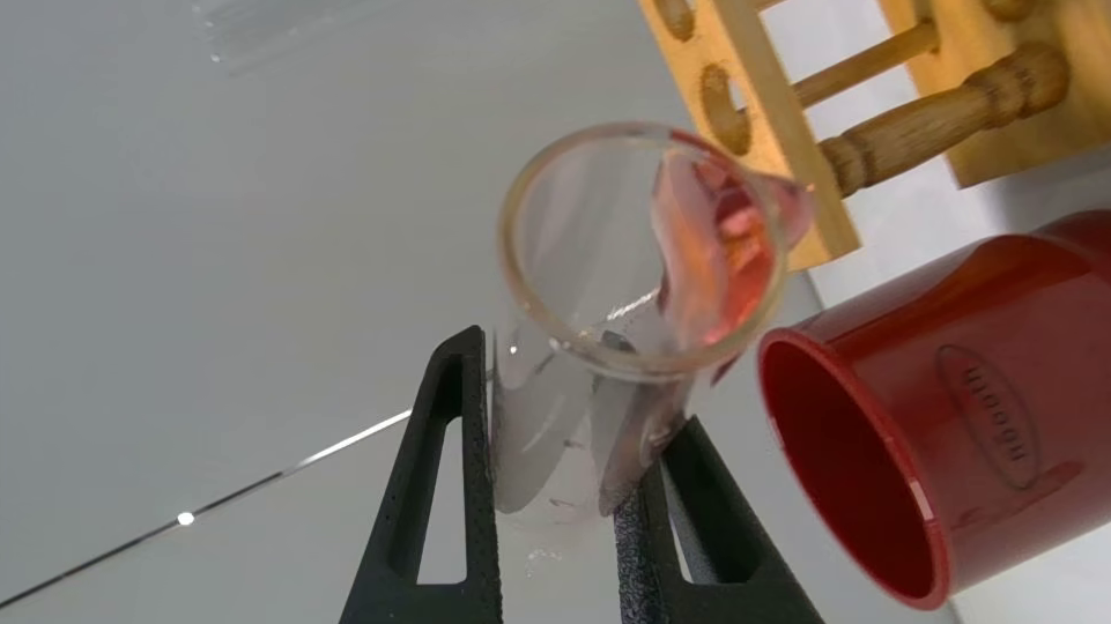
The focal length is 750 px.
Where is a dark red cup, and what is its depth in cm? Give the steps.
Location: (999, 395)
Endpoints: (960, 251), (1081, 533)
Size in the image = sqrt((1081 - 960)^2 + (533 - 251)^2) = 307 px
Actual size ≈ 7.5 cm
Depth = focal length * actual size / size in the image = 750 * 7.5 / 307 = 18.3 cm
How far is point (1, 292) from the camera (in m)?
0.39
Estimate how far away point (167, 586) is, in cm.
40.4
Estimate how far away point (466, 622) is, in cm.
7.8
